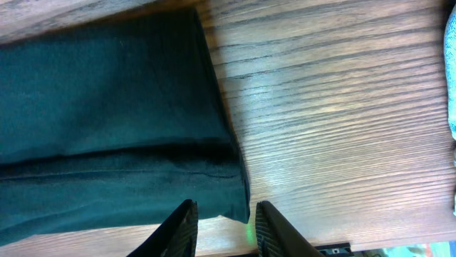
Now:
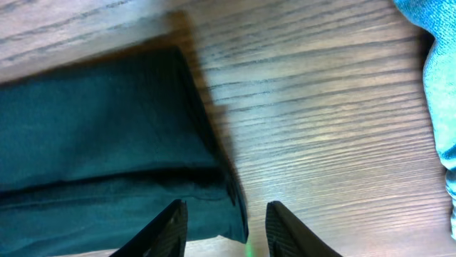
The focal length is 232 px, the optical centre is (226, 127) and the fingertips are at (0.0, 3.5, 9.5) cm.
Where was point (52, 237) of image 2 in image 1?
[49, 214]
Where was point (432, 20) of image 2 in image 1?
out of view
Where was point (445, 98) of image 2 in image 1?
out of view
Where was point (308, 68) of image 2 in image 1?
[316, 27]
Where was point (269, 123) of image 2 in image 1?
[271, 92]
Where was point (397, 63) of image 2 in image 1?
[415, 20]
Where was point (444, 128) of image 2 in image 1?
out of view
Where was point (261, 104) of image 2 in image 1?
[262, 70]
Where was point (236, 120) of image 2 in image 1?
[236, 89]
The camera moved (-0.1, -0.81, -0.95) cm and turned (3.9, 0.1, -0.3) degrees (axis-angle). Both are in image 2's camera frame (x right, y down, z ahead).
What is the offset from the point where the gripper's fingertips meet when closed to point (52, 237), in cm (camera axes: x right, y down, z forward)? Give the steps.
In image 1: (49, 214)
Lens distortion: small
With the camera's turn undone = (49, 214) rotated by (-3.9, -0.1, 0.3) degrees = (43, 232)
Disparity in x = 43 - 52 = -9 px, too small to triangulate
Depth by eye: about 22.9 cm
Right of the camera: about -17.4 cm
Down from the camera: about 11.0 cm
From the fingertips = (right, down, depth) - fingertips = (-17.4, 11.0, 22.9) - (0.0, 3.5, 9.5) = (-17.4, 7.5, 13.4) cm
Would closing now pinch that exact spot? no
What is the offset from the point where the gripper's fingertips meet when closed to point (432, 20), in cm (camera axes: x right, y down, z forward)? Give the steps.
In image 1: out of view, so can't triangulate
Depth by eye: about 8.6 cm
Right of the camera = (x - centre x) * depth / focal length = (432 - 226) * 8.6 / 232 = 7.6 cm
Down from the camera = (y - centre y) * depth / focal length = (20 - 127) * 8.6 / 232 = -4.0 cm
From the fingertips = (right, down, depth) - fingertips = (7.6, -4.0, 8.6) - (0.0, 3.5, 9.5) = (7.6, -7.5, -0.9) cm
Would closing now pinch that exact spot? no
